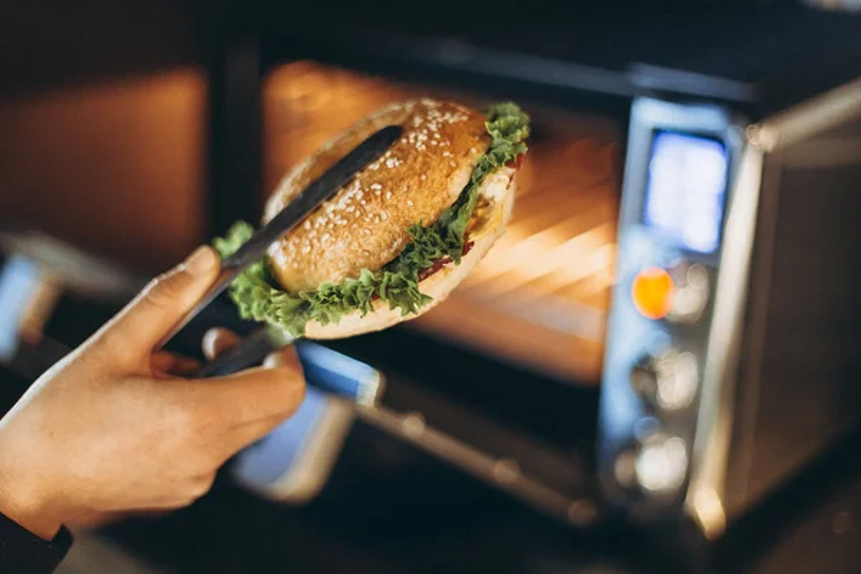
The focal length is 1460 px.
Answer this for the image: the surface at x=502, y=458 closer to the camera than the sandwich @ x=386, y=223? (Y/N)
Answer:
N.
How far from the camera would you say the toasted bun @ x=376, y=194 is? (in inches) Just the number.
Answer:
23.0
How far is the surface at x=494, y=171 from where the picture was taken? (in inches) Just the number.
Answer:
22.7
